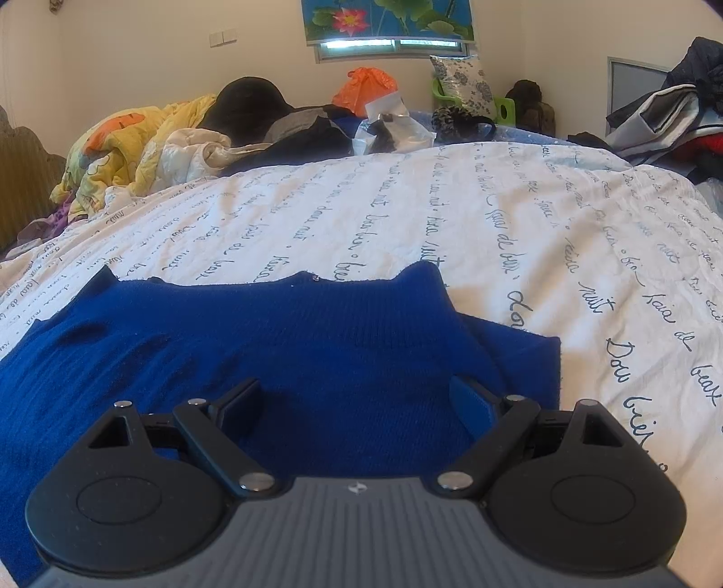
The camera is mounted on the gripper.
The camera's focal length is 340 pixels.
Measure how far the dark blue knit garment @ (289, 344) and the orange bag @ (366, 88) are from each other.
~148.7 cm.
I'd like the distance from the camera to the cushion @ (461, 88).
~189.8 cm.
whats closer to the camera the white bedspread @ (520, 217) or the orange bag @ (366, 88)
The white bedspread.
Report the point-to-point distance between the white bedspread @ (520, 217) and the cushion @ (461, 88).
~216.4 cm.
Depth-wise, which is further back, the spot at (534, 166) or the dark blue knit garment @ (289, 344)?
The spot at (534, 166).
Which is at a greater distance from the camera, the spot at (635, 307) or the spot at (364, 76)?
The spot at (364, 76).
Estimate how far from the lens the spot at (570, 117) is.
~186.2 cm.
